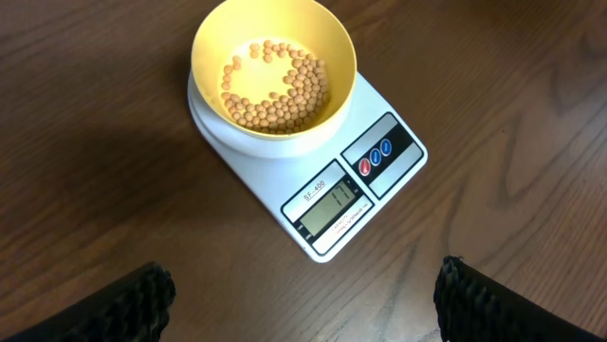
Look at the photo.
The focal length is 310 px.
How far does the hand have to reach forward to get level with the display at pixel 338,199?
0.161 metres

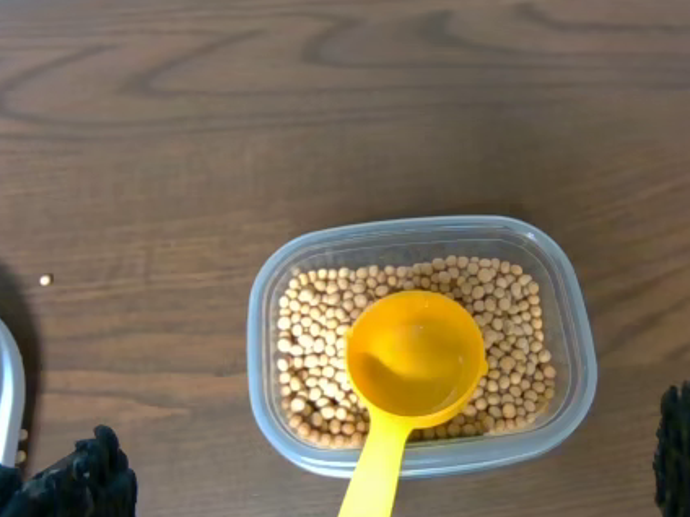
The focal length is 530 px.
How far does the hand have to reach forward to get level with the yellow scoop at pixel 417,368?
0.140 metres

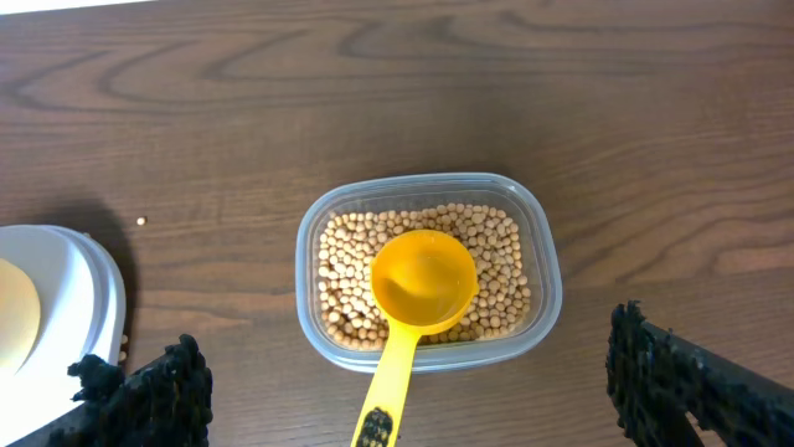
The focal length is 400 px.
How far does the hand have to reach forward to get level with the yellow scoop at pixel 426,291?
0.140 metres

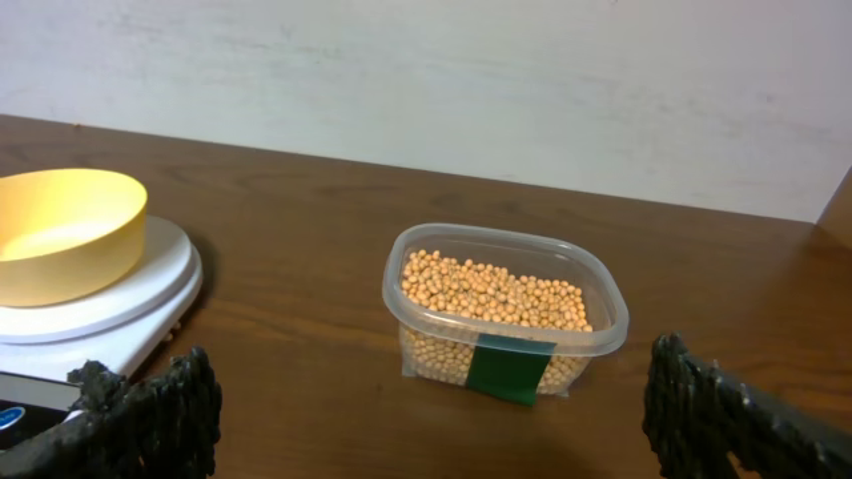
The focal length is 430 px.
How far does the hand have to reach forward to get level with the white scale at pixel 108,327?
0.150 metres

